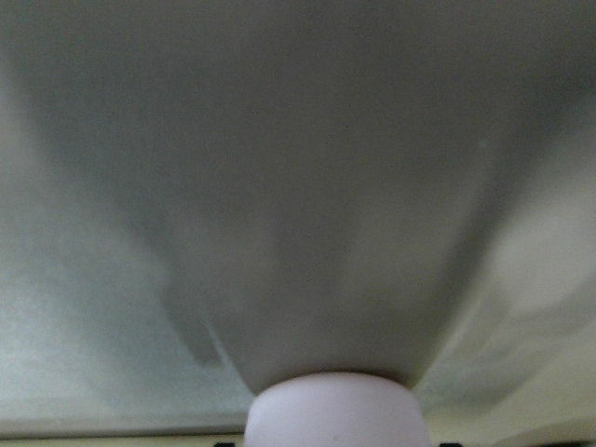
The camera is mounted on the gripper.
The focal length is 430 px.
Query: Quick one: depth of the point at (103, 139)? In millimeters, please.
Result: 65
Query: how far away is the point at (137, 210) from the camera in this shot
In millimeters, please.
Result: 77
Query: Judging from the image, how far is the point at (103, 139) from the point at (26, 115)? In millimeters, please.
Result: 10
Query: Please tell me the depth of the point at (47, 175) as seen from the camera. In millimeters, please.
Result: 70
